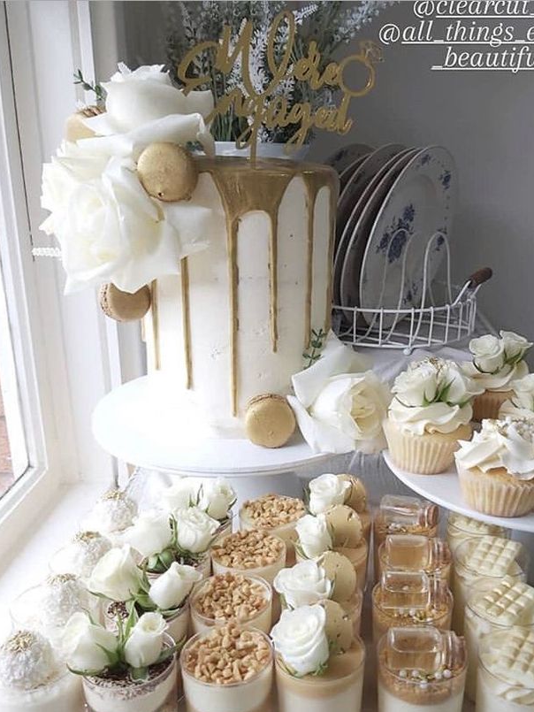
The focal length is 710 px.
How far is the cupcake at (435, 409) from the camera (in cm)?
79.7
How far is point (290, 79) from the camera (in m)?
0.77
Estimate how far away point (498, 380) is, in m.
0.92
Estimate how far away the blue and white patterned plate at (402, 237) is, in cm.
119.5
